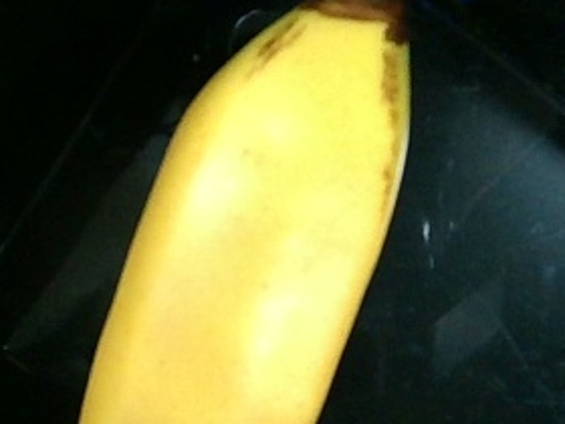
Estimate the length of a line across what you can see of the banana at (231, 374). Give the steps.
Actual size: about 3.7 cm
Endpoints: (101, 339), (323, 400)
Size in pixels = sqrt((323 - 101)^2 + (400 - 339)^2) = 230 px
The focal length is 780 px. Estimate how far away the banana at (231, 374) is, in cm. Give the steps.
Depth = focal length * actual size / size in pixels = 780 * 3.7 / 230 = 12.5 cm
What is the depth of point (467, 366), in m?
0.168
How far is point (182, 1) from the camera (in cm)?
15.7
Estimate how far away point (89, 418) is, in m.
0.128
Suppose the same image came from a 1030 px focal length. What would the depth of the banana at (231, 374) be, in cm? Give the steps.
Depth = focal length * actual size / size in pixels = 1030 * 3.7 / 230 = 16.6 cm
